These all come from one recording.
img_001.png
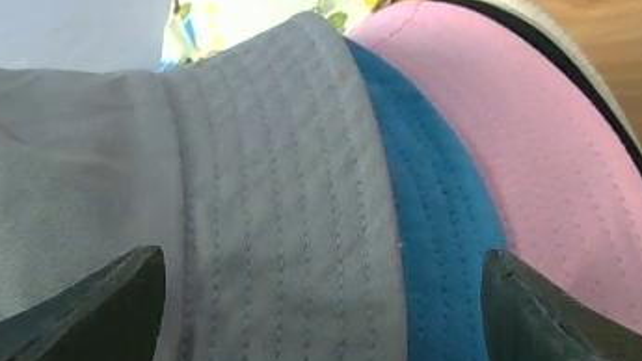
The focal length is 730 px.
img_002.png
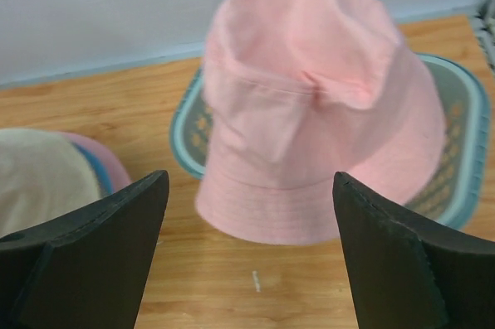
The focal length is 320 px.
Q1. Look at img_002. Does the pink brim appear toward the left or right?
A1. left

